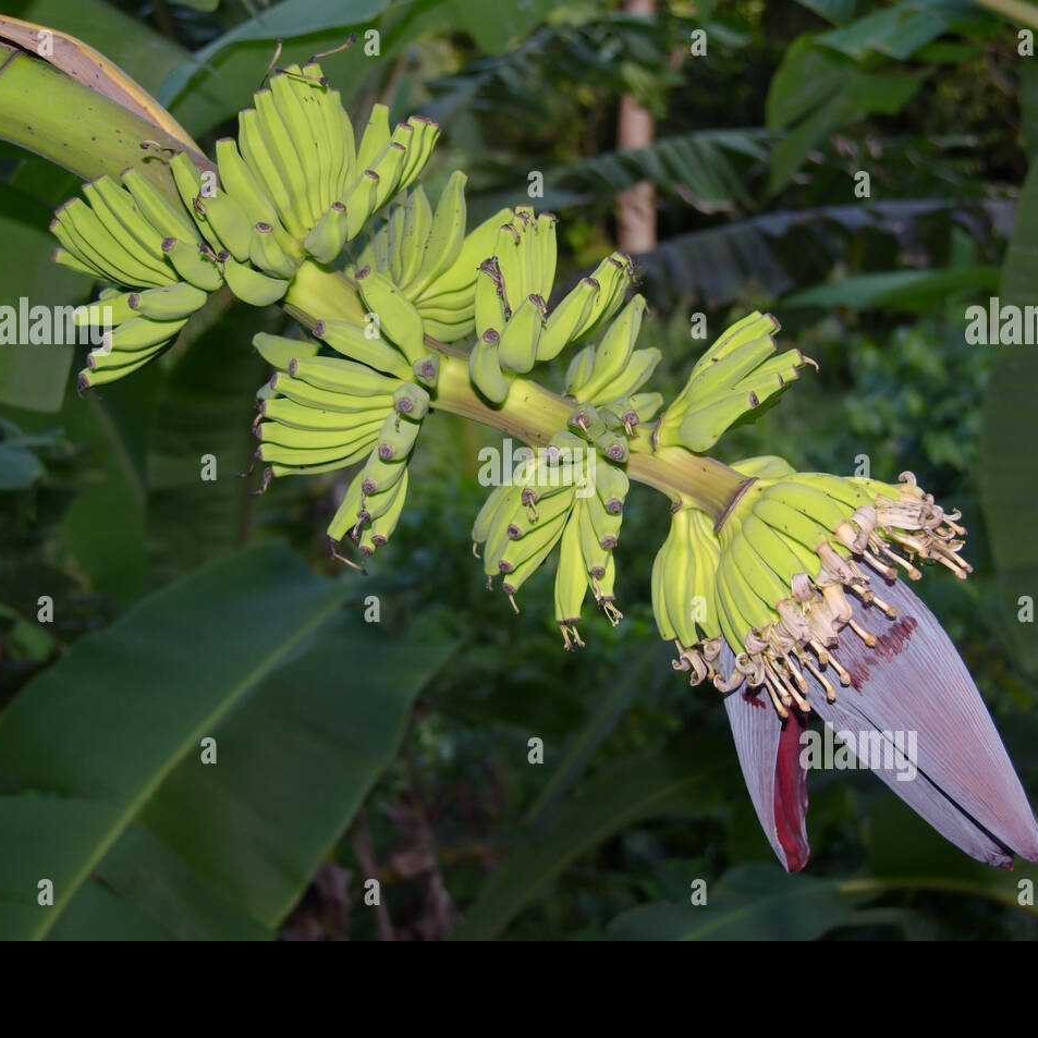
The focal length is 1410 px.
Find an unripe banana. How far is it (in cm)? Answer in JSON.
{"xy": [362, 347], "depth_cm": 95.1}
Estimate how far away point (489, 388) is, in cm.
91.6
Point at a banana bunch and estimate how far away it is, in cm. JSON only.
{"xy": [245, 220], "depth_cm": 94.7}
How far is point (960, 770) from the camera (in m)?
0.894
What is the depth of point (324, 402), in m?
1.013
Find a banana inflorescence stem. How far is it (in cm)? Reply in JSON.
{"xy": [552, 416], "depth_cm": 93.4}
